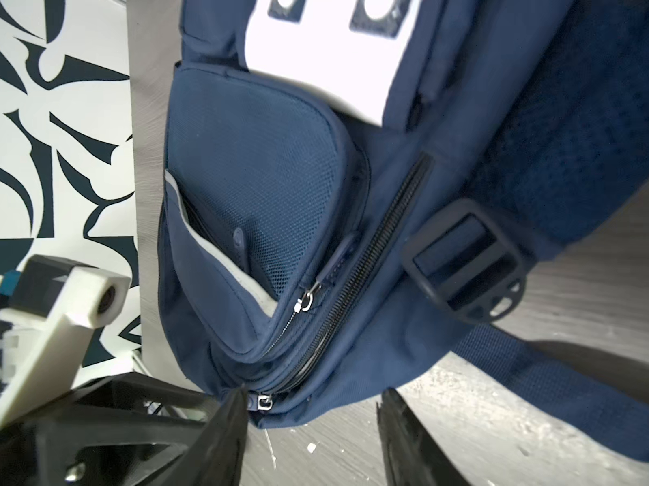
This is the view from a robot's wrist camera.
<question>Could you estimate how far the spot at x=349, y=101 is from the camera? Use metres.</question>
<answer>0.125 m</answer>
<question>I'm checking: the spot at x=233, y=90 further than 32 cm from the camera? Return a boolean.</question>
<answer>false</answer>
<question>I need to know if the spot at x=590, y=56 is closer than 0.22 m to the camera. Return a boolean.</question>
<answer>true</answer>
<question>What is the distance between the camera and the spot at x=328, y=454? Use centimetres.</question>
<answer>23.2 cm</answer>
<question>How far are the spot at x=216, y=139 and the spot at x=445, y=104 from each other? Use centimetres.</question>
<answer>16.1 cm</answer>
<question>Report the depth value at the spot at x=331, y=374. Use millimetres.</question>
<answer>161 mm</answer>
